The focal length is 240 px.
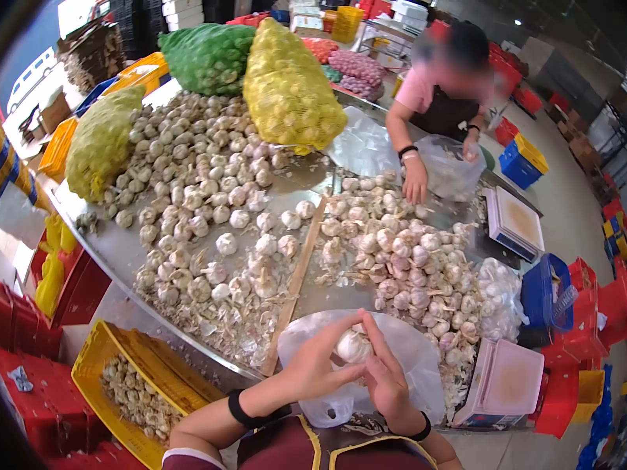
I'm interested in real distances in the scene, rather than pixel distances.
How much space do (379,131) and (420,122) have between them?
0.625 feet

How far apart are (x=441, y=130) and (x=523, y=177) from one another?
2.438 m

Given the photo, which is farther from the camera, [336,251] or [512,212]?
[512,212]

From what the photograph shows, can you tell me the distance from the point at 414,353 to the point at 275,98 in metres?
0.825

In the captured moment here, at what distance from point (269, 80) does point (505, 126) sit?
3.772 metres

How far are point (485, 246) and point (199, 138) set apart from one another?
1.237m

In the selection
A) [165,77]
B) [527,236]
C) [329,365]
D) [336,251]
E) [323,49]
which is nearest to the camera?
[329,365]

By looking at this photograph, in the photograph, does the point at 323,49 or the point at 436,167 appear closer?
the point at 436,167

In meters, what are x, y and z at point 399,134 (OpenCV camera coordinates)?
(0.319, -0.382, 0.809)

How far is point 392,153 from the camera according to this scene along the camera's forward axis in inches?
35.70

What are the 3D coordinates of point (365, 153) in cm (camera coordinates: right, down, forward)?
(20.0, -32.1, 89.6)

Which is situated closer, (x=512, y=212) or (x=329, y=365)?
(x=329, y=365)

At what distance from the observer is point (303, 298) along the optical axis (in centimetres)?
63.1

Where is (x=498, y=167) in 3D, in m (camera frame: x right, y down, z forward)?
(2.295, -0.861, 2.266)

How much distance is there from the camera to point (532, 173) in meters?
2.003

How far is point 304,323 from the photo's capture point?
545 mm

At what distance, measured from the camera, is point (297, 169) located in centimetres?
84.4

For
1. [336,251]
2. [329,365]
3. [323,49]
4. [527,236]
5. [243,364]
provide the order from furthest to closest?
[323,49], [527,236], [336,251], [243,364], [329,365]

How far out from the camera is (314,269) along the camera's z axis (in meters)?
0.678

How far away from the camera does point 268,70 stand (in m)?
0.731

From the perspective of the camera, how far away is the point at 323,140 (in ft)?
2.523

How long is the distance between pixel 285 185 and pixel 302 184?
57 millimetres

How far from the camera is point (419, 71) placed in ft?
2.266
